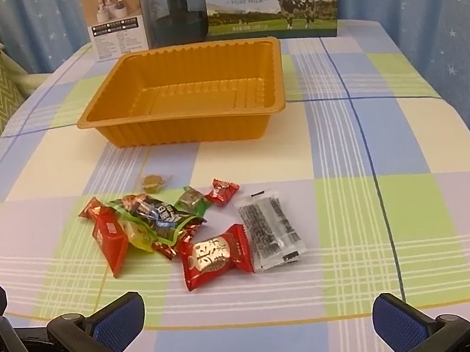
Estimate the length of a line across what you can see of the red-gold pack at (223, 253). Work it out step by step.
True size ≈ 6.6 cm
Opposite edges: (183, 266), (249, 246)
Size in pixels = √((249 − 183)² + (266 − 246)²) = 69 px
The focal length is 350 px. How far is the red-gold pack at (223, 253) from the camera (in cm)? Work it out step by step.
Distance from the camera = focal length × true size ÷ size in pixels = 350 × 6.6 ÷ 69 = 33.5 cm
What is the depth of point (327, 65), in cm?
59.8
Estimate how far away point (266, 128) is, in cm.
48.1
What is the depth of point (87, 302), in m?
0.318
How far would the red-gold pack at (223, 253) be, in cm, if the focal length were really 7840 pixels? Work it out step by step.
Distance from the camera = focal length × true size ÷ size in pixels = 7840 × 6.6 ÷ 69 = 749.9 cm
